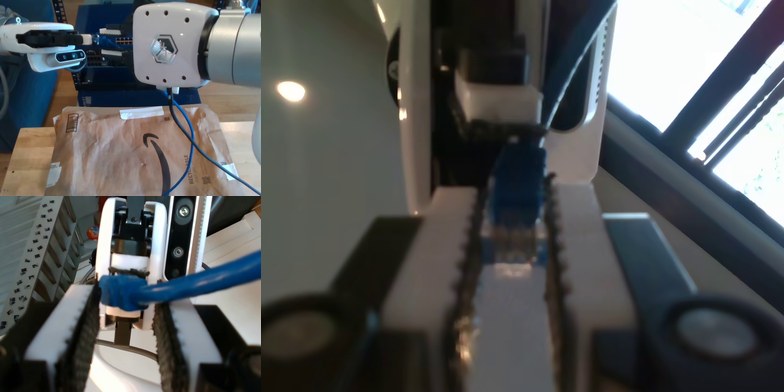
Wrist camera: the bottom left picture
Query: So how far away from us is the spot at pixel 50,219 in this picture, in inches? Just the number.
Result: 133.5
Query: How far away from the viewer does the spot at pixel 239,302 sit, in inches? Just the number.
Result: 59.1
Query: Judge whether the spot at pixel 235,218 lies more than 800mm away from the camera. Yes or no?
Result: yes
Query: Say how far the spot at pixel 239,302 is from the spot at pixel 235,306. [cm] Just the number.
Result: 3.7
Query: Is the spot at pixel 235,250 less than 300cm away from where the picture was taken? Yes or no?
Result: yes
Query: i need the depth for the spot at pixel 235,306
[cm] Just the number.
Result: 148.8
